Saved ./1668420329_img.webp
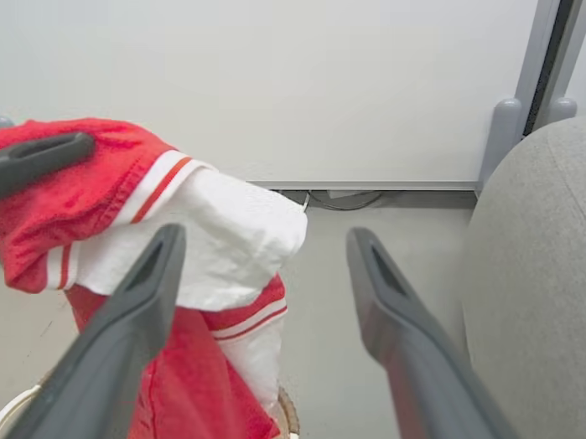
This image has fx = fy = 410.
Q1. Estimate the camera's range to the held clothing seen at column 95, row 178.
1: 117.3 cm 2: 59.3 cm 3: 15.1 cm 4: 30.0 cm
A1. 3

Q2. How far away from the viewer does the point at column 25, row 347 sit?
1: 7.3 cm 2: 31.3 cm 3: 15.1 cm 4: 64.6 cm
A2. 4

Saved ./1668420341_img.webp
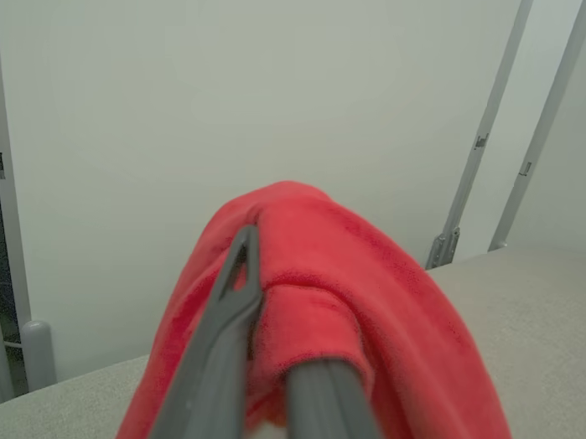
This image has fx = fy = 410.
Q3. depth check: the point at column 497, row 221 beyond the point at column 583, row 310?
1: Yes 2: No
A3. 1

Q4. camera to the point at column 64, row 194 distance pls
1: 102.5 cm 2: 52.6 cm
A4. 2

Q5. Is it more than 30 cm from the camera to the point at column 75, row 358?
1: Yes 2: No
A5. 1

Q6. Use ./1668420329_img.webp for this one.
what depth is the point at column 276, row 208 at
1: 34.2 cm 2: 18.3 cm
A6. 2

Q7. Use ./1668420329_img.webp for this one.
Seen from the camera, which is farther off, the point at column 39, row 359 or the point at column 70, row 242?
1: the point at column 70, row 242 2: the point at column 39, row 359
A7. 2

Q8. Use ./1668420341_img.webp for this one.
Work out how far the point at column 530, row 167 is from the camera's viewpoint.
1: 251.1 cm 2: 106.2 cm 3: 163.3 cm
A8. 2

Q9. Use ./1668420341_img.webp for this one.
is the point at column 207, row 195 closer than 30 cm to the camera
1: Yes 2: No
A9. 2

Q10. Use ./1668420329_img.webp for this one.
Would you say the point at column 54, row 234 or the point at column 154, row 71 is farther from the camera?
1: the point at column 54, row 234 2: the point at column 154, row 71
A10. 2

